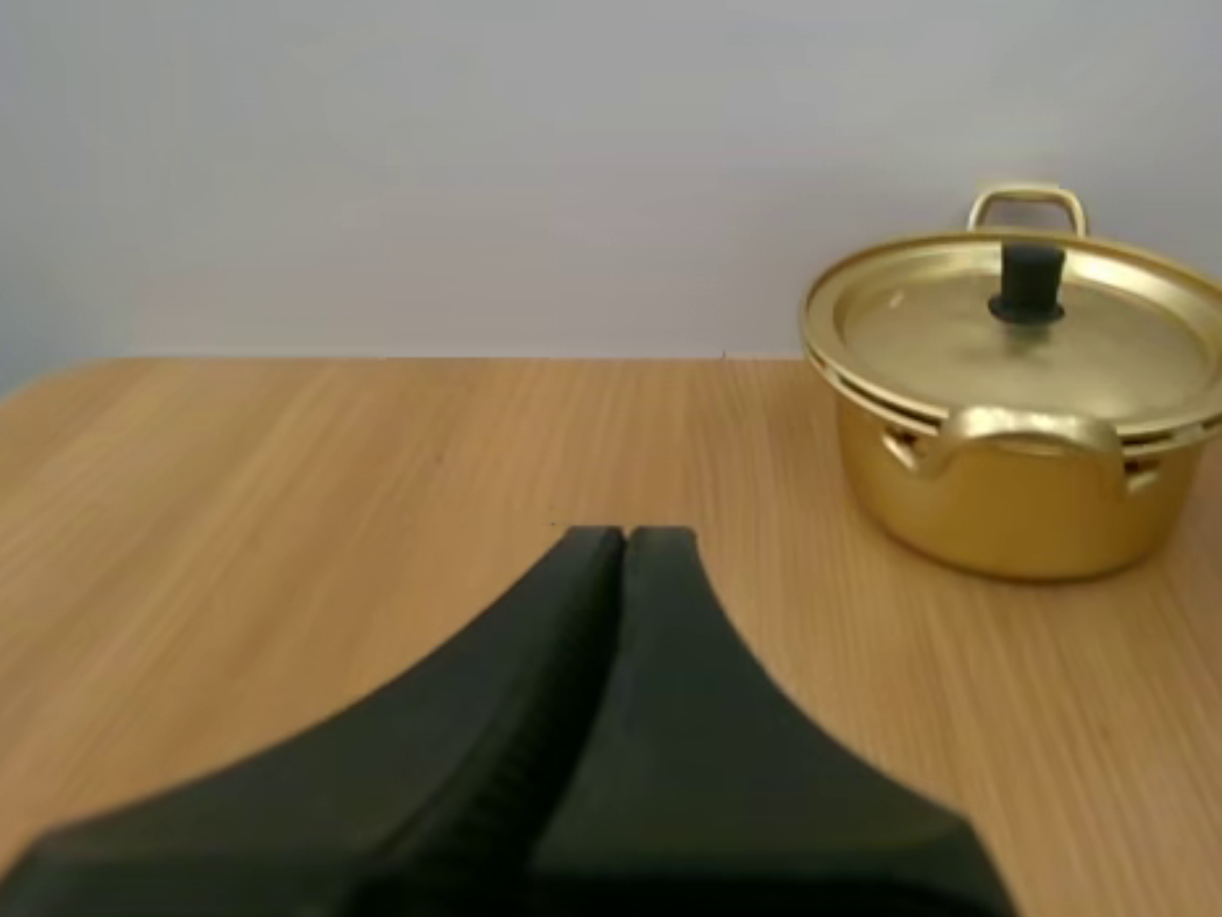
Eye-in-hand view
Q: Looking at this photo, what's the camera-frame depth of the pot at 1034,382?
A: approx. 33.9 centimeters
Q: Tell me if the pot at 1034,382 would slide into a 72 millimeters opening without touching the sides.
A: no
